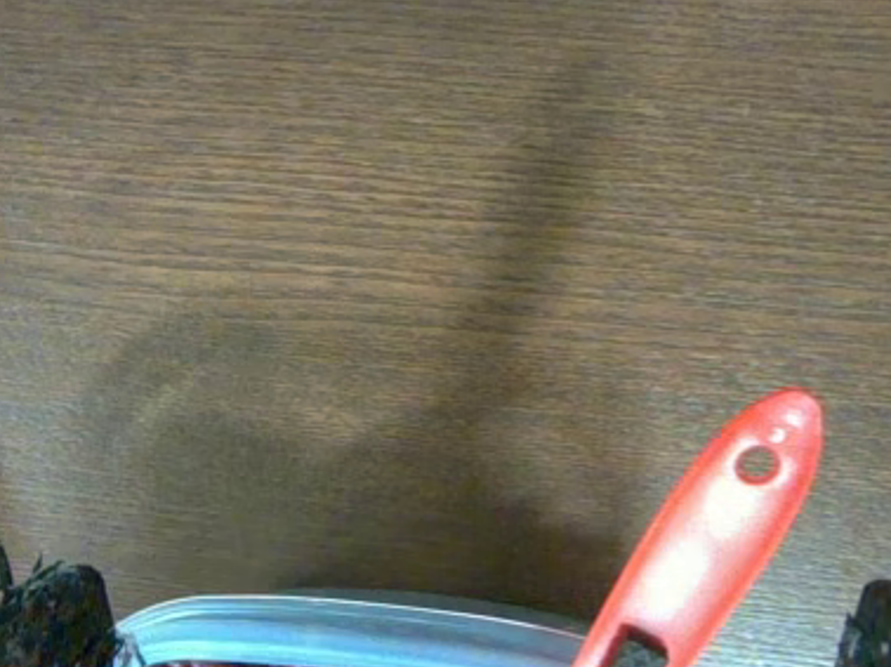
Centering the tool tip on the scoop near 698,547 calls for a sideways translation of 0.036 m to the right.
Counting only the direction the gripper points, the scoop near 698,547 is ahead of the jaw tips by 0.033 m.
